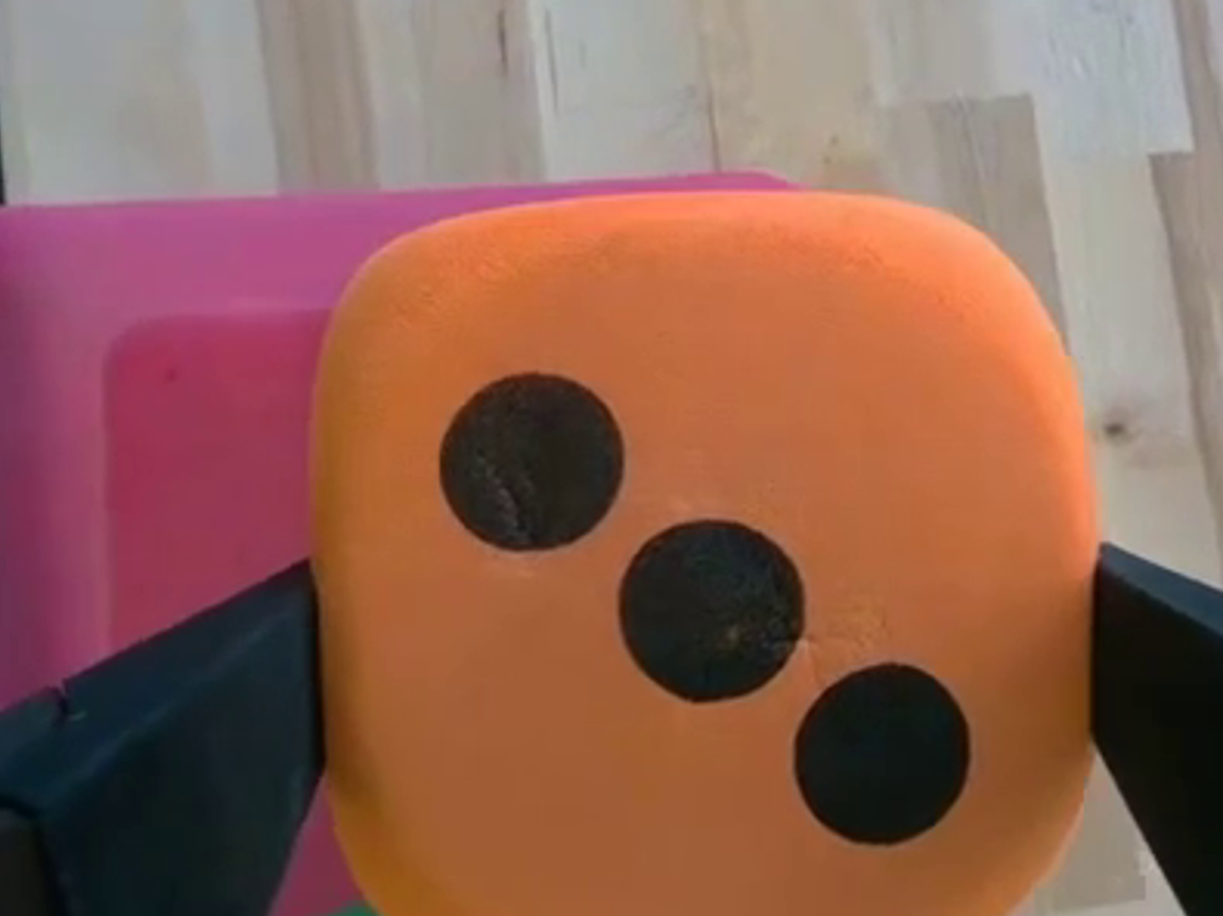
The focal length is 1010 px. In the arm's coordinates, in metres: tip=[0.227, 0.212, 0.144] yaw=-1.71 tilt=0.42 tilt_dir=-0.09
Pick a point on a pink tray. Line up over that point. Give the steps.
Pink tray: pixel (103, 329)
Going straight down, the gripper lands at: (731, 605)
Gap right in the picture ~ -0.136 m
Gap up in the picture ~ 0.050 m
Picture right, in the arm's axes = (cos(yaw), sin(yaw)) = (cos(-1.71), sin(-1.71)) = (-0.139, -0.990)
Picture up, in the arm's axes = (-sin(yaw), cos(yaw)) = (0.990, -0.139)
Move = gap right * picture right + gap up * picture up = -0.136 * (-0.139, -0.990) + 0.050 * (0.990, -0.139) = (0.068, 0.128) m
Goal = tip + move = (0.227, 0.212) + (0.068, 0.128) = (0.295, 0.340) m
Length of the move = sqrt(0.068**2 + 0.128**2) = 0.145 m
Lined up to begin with (within 0.02 m)? 0.145 >= 0.02, so no
